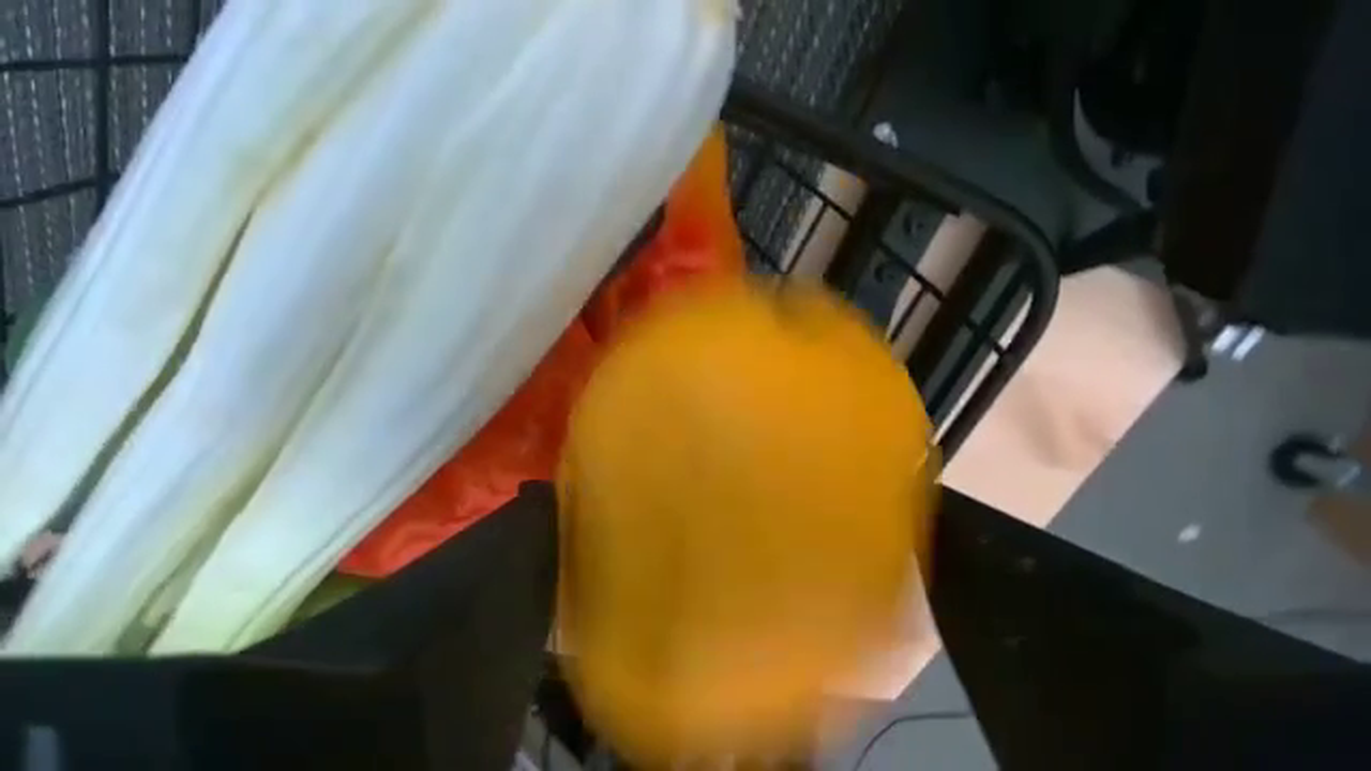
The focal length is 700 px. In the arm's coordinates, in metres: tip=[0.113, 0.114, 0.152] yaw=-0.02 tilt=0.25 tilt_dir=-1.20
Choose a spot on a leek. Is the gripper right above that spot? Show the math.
Leek: pixel (367, 281)
Spot straight below the gripper: (747, 507)
Gap right in the picture ≈ -0.050 m
Gap up in the picture ≈ 0.039 m
Picture right, in the arm's axes = (cos(yaw), sin(yaw)) = (cos(-0.02), sin(-0.02)) = (1.000, -0.020)
Picture up, in the arm's axes = (-sin(yaw), cos(yaw)) = (0.020, 1.000)
Move = gap right × picture right + gap up × picture up = -0.050 × (1.000, -0.020) + 0.039 × (0.020, 1.000) = (-0.049, 0.040) m
New position = tip + move = (0.113, 0.114) + (-0.049, 0.040) = (0.064, 0.154) m
Distance to move = √((-0.049)² + 0.040²) = 0.063 m
Lined up (within 0.02 m)? 0.063 ≥ 0.02, so no
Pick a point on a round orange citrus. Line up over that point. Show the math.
Round orange citrus: pixel (740, 515)
Spot straight below the gripper: (747, 507)
Gap right in the picture ≈ -0.003 m
Gap up in the picture ≈ 0.006 m
Picture right, in the arm's axes = (cos(yaw), sin(yaw)) = (cos(-0.02), sin(-0.02)) = (1.000, -0.020)
Picture up, in the arm's axes = (-sin(yaw), cos(yaw)) = (0.020, 1.000)
Move = gap right × picture right + gap up × picture up = -0.003 × (1.000, -0.020) + 0.006 × (0.020, 1.000) = (-0.003, 0.006) m
New position = tip + move = (0.113, 0.114) + (-0.003, 0.006) = (0.110, 0.120) m
Distance to move = √((-0.003)² + 0.006²) = 0.007 m
Lined up before the move (within 0.02 m)? 0.007 < 0.02, so yes
